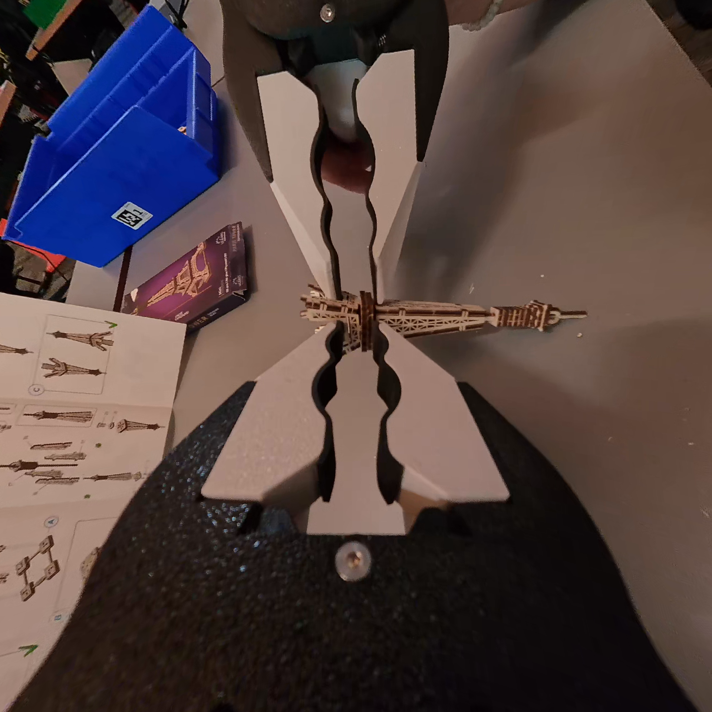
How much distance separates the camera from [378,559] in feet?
0.17

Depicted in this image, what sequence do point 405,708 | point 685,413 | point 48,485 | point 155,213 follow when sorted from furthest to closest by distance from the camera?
point 155,213, point 48,485, point 685,413, point 405,708

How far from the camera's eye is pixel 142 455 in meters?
0.28

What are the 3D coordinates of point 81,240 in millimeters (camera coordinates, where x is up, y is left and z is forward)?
(160, 382, 416)

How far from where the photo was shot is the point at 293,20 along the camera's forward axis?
0.12m

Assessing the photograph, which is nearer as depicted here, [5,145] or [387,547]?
[387,547]

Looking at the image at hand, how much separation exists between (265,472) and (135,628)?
3.0 centimetres

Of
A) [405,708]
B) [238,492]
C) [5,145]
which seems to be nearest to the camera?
[405,708]

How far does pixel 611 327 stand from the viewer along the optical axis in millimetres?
159

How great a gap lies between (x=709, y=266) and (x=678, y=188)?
0.05 metres

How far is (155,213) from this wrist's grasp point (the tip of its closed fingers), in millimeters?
410

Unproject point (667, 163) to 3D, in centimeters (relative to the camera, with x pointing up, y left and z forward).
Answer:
(10.8, -17.5, 16.8)

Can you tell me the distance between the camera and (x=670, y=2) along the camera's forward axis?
0.91m

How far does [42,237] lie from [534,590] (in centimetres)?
59.7

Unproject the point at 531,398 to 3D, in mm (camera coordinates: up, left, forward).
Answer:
(-24, -98, 167)

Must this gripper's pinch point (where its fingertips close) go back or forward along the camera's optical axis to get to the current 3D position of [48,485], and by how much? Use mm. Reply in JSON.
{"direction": "forward", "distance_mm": 89}

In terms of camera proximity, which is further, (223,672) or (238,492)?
(238,492)

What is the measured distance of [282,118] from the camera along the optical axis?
0.13m

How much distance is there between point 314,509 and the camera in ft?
0.68

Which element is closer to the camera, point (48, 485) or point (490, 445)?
point (490, 445)

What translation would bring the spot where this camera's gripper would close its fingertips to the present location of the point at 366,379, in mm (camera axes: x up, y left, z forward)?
(-31, -8, 63)

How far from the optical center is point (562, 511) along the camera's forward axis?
0.201ft

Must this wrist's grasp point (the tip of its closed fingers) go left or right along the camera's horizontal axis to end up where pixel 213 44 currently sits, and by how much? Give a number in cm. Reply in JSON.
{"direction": "left", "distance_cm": 24.9}

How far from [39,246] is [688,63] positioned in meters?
0.67

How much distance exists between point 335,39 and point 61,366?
32.3 centimetres

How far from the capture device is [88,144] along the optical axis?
18.78 inches

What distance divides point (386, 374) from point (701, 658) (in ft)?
0.56
